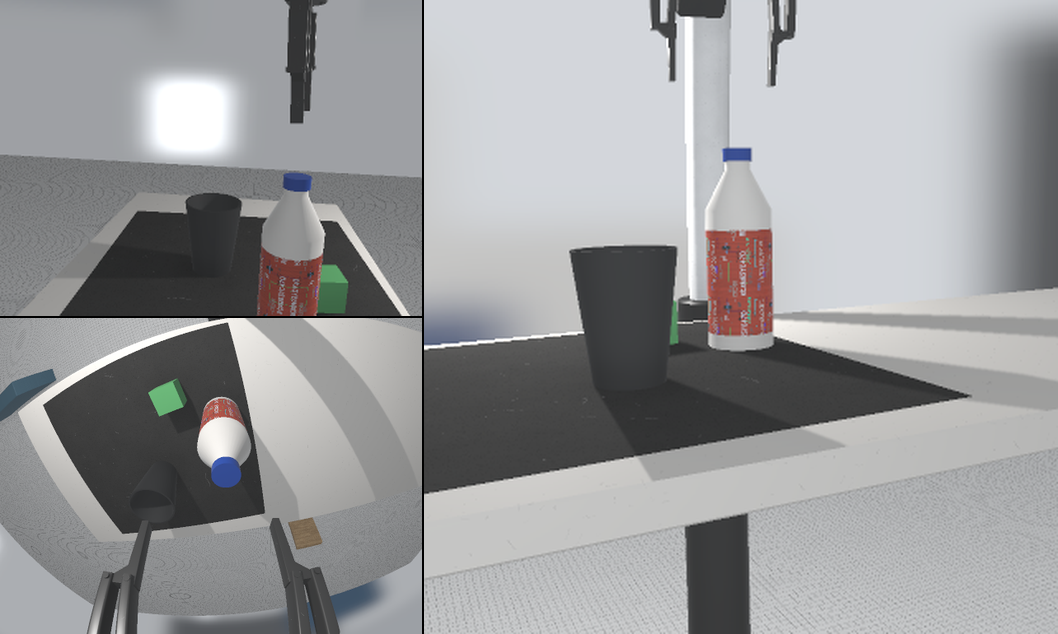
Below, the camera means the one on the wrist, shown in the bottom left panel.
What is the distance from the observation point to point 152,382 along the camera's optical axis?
1.087 feet

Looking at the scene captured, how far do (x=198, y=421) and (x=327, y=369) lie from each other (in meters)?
0.27

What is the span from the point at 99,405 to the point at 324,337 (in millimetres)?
456

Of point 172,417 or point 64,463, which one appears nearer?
point 172,417

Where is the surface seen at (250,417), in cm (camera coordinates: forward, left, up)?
(36.9, -7.5, 11.1)

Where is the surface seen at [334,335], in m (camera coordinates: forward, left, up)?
(0.260, -0.228, 0.261)

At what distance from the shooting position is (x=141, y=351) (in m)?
0.30

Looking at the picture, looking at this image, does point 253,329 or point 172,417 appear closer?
point 253,329

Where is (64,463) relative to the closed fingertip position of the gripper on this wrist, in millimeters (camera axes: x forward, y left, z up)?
(286, 391, 70)

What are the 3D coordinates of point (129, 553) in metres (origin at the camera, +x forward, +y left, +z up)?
(2.345, 1.056, -1.014)

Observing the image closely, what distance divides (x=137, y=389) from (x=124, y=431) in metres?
0.10

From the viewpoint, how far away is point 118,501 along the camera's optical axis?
50.3cm

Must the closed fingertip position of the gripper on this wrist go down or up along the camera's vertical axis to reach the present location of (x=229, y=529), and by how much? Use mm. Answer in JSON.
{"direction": "down", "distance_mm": 115}

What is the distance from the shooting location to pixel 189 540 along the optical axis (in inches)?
82.86

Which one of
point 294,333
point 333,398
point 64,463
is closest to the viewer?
point 294,333

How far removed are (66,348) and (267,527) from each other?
2.38 meters

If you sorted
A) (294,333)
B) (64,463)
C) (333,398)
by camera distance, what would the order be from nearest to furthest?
1. (294,333)
2. (333,398)
3. (64,463)

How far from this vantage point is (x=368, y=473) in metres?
0.43

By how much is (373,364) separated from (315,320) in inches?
6.38

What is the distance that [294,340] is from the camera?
0.28 meters

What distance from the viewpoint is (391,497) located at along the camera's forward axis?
1.73m

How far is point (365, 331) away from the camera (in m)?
0.24

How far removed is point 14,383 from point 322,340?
1.53 metres

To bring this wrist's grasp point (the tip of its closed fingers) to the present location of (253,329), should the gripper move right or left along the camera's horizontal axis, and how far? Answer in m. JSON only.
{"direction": "right", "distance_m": 0.072}

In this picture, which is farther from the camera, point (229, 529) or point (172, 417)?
point (229, 529)

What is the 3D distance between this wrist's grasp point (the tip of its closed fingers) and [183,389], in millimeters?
276

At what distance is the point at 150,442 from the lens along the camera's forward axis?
1.323 feet
